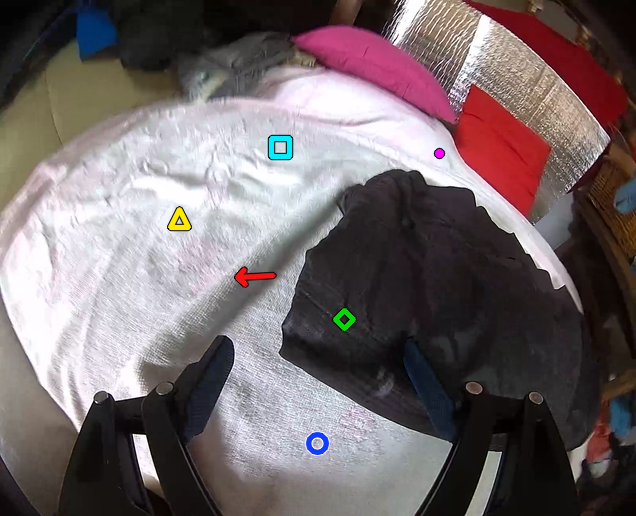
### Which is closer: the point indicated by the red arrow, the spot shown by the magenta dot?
point indicated by the red arrow

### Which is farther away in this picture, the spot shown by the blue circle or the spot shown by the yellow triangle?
spot shown by the yellow triangle

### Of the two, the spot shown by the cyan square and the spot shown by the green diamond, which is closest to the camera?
spot shown by the green diamond

